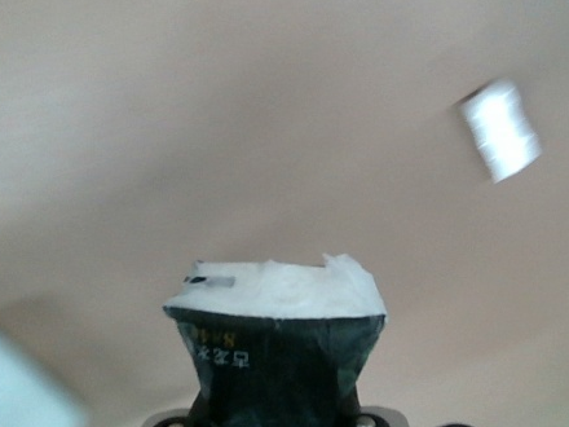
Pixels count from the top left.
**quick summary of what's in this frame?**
A gripper camera view of a dark packet with a white end at the bottom centre, over a plain beige surface with a blurry whitish object at the upper right and a pale one in the lower left corner.

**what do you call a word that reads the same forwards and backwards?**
It's called a palindrome.

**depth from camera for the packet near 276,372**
0.111 m

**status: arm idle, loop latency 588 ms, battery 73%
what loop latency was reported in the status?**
588 ms

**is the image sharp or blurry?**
Blurry, looks like motion blur

